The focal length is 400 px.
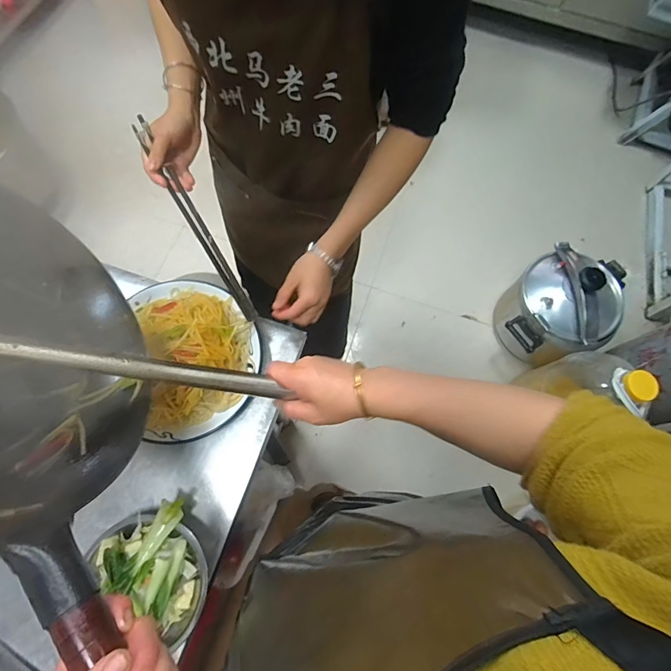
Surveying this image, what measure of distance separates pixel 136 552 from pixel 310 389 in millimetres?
345

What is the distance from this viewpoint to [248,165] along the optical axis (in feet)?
2.22

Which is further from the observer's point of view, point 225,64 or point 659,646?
point 225,64

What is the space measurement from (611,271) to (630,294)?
0.40 m

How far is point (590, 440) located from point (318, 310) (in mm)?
381

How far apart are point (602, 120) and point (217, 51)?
2351 mm

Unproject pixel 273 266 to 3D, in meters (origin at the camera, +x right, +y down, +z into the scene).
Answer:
(-0.155, -0.171, 0.994)

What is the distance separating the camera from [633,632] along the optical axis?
0.629 feet

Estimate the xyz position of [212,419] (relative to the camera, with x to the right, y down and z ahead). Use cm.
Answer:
(-18.3, 12.4, 59.5)

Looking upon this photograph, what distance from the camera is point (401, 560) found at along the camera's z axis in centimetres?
27.6

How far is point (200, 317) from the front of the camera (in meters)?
0.59

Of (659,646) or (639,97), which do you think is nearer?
(659,646)

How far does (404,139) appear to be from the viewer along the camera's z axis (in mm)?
529

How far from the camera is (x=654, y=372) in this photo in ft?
3.49

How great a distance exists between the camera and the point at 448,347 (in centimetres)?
157.9

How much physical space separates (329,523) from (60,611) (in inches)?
8.47

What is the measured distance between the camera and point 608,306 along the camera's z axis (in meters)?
1.27

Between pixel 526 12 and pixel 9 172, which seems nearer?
pixel 9 172

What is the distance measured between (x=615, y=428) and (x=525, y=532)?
0.12 m

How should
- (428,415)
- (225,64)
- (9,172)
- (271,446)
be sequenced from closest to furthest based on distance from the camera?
(428,415) → (225,64) → (271,446) → (9,172)

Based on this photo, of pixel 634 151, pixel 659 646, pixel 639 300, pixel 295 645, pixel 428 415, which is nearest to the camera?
pixel 659 646

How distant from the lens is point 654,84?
1.98 metres

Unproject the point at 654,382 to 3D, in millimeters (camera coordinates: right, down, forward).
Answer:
(801, 119, 1003)
